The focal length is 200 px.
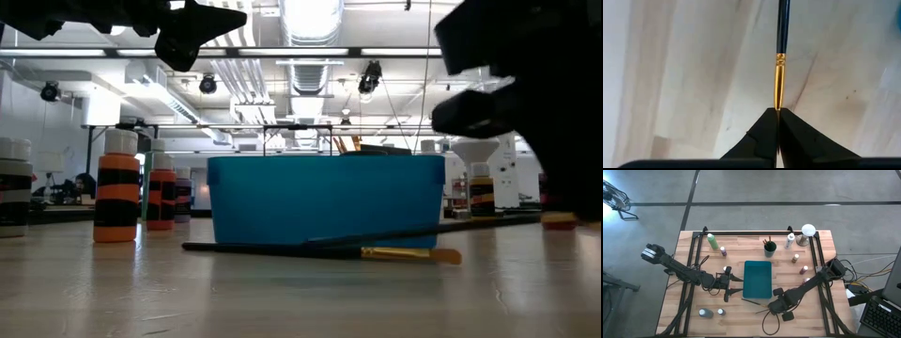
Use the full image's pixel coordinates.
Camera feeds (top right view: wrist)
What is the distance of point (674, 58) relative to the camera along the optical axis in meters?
0.129

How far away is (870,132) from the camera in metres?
0.131

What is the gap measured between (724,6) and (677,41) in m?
0.036

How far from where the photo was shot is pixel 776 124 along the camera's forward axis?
8.5 centimetres

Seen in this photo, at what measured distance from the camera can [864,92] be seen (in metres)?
0.124

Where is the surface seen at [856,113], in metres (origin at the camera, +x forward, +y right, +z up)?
(0.128, 0.069, -0.019)

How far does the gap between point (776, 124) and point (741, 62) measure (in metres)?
0.055

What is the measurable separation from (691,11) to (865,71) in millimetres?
111

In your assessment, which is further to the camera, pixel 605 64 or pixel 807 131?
pixel 605 64

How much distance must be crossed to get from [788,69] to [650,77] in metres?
0.089

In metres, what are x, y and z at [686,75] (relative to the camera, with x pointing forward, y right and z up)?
(0.131, -0.042, 0.005)

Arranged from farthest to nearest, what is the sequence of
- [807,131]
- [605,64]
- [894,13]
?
[605,64] → [894,13] → [807,131]

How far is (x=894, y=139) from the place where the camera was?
13.1 cm

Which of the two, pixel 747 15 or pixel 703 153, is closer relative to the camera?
pixel 747 15

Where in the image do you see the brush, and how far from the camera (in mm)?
(780,72), 125 mm

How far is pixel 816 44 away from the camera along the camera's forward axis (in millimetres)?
119

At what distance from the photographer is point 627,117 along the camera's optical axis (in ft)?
0.472

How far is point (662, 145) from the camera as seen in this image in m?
0.148
